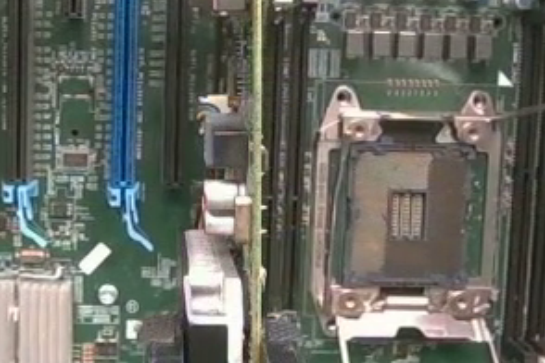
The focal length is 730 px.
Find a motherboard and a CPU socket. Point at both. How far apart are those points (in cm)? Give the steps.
Motherboard: pixel (69, 125), depth ≈ 29.1 cm
CPU socket: pixel (401, 202), depth ≈ 29.7 cm
Gap across the image ≈ 13.8 cm
Depth gap = 29.7 − 29.1 = 0.6 cm
Straight-line distance = √(gap across the image² + depth gap²) = √(13.8² + 0.6²) = 13.8 cm
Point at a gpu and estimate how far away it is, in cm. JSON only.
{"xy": [215, 339], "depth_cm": 13.2}
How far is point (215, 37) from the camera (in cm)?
28.9
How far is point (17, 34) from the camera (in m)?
0.278
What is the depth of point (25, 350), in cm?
28.7
